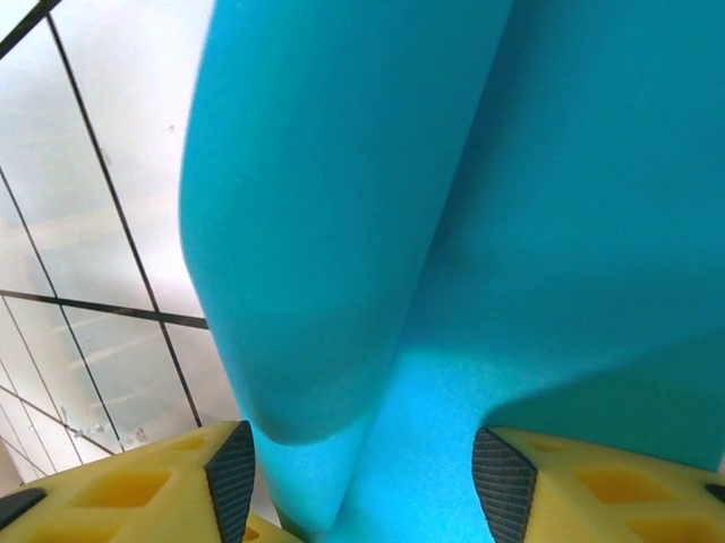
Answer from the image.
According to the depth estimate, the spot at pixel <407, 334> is 9.1 cm from the camera.
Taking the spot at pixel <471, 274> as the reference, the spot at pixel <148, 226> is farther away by 6.2 cm.
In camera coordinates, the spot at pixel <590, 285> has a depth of 6.8 cm.
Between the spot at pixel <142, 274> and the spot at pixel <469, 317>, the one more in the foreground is the spot at pixel <469, 317>.
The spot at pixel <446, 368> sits 8.9 cm from the camera.
